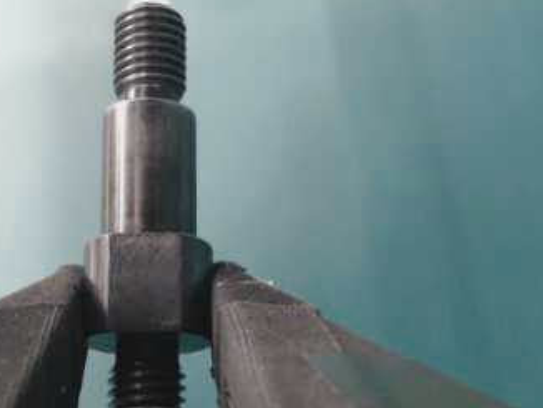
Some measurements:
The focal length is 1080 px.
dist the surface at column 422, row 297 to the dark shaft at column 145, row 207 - 11 centimeters
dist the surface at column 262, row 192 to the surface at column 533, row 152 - 7 centimeters
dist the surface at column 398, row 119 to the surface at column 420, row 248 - 3 centimeters
